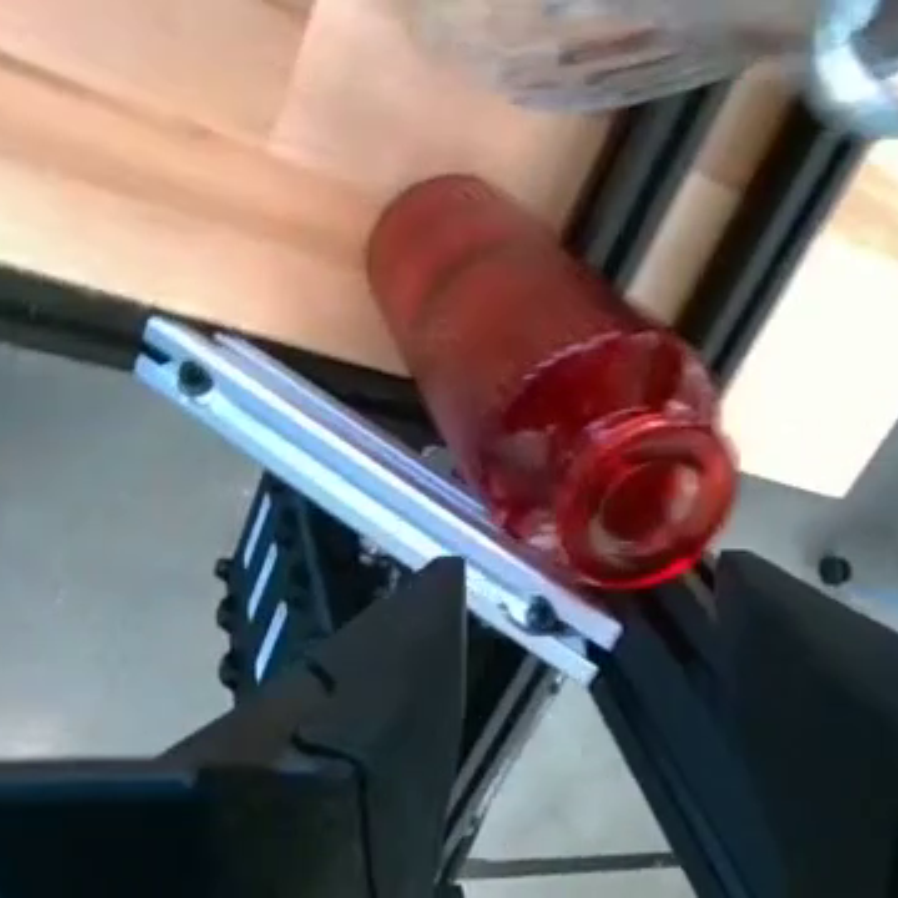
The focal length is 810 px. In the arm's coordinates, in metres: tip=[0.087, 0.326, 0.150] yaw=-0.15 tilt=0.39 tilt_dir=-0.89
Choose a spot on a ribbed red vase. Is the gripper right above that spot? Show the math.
Ribbed red vase: pixel (569, 397)
Where the gripper would land: (478, 367)
Offset right in the picture ≈ 0.012 m
Offset up in the picture ≈ 0.002 m
Picture right, in the arm's axes = (cos(yaw), sin(yaw)) = (cos(-0.15), sin(-0.15)) = (0.989, -0.149)
Picture up, in the arm's axes = (-sin(yaw), cos(yaw)) = (0.149, 0.989)
Move = offset right × picture right + offset up × picture up = 0.012 × (0.989, -0.149) + 0.002 × (0.149, 0.989) = (0.012, 0.000) m
Goal = tip + move = (0.087, 0.326) + (0.012, 0.000) = (0.099, 0.326) m
Length of the move = √(0.012² + 0.000²) = 0.012 m
Lined up (within 0.02 m)? 0.012 < 0.02, so yes
